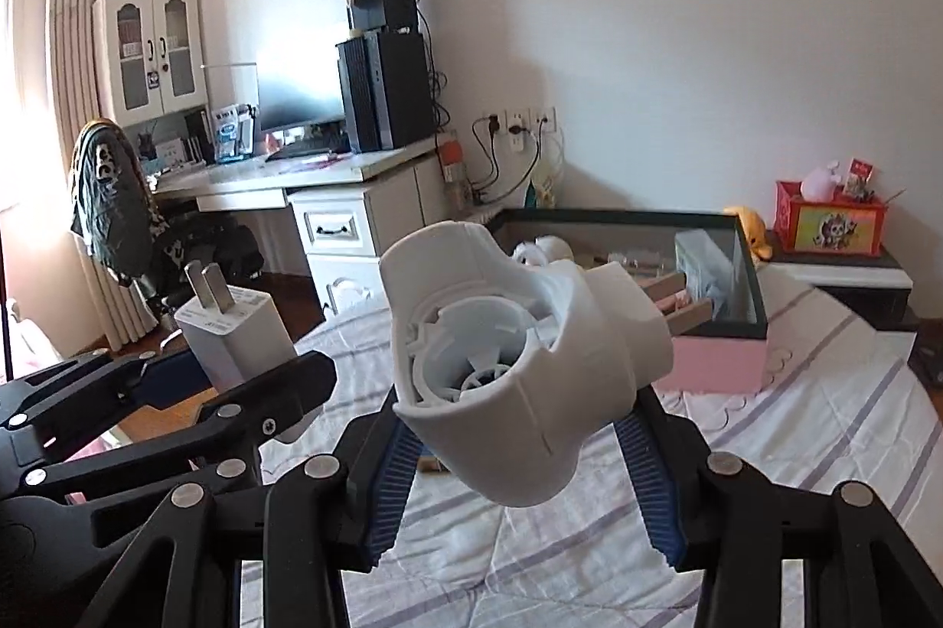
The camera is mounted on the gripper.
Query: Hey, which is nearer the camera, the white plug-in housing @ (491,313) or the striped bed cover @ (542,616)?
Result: the white plug-in housing
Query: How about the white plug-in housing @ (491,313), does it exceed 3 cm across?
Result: yep
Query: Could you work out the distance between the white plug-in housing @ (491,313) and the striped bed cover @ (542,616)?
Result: 0.18 m
